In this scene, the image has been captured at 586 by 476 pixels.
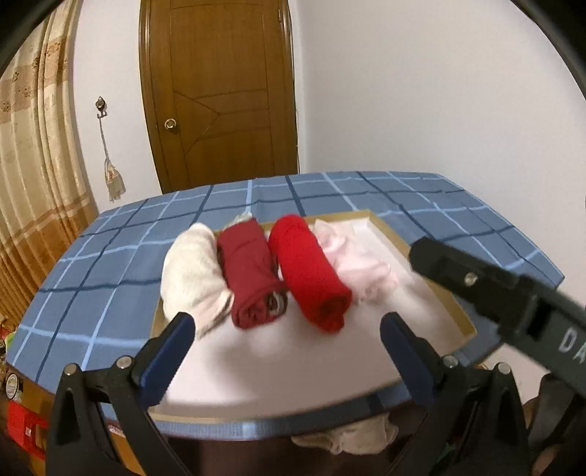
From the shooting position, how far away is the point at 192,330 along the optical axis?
0.333ft

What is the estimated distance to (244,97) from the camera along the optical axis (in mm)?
1065

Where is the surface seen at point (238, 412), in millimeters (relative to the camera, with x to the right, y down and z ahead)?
(-40, 134, 147)

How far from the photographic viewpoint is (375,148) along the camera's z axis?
901mm

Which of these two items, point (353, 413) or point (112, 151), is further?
point (112, 151)

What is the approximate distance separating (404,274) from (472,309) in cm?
10.8

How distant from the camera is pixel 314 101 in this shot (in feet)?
3.750

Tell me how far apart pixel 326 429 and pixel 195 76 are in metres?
1.413

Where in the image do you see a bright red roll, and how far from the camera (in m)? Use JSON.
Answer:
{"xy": [311, 275], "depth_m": 0.203}

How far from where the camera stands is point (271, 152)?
1.338 m

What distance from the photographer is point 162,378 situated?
0.068 meters

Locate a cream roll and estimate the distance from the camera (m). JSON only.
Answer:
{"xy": [190, 275], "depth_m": 0.195}

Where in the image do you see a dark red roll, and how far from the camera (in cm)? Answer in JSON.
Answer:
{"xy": [249, 278], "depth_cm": 21.5}

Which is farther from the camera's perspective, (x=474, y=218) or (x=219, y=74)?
(x=219, y=74)

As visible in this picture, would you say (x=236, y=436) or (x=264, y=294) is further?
(x=264, y=294)

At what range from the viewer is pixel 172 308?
185 mm

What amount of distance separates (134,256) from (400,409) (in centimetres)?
43.5

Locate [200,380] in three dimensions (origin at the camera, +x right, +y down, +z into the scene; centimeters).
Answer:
(-7.9, 11.9, 17.1)

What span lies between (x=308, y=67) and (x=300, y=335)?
4.832ft

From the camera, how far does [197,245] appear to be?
21.6 centimetres
